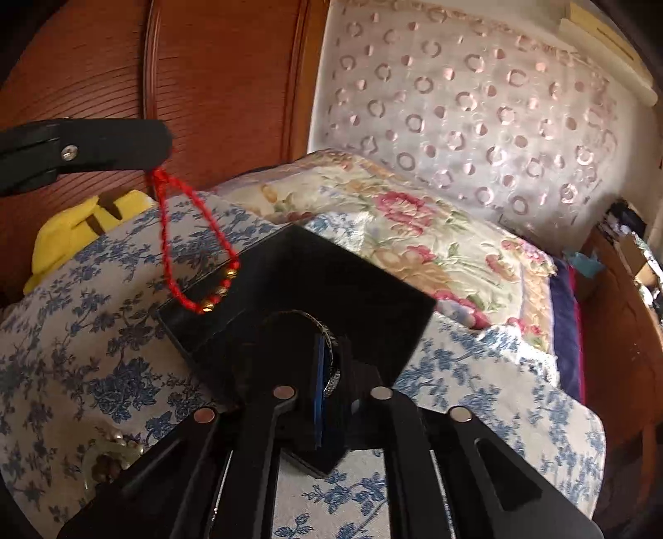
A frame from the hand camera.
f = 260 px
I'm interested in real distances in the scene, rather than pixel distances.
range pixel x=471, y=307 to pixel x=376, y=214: 49.5 centimeters
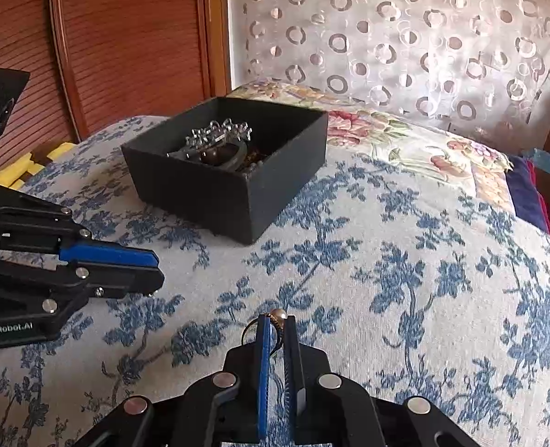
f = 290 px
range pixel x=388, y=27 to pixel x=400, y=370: 205.1 centimeters
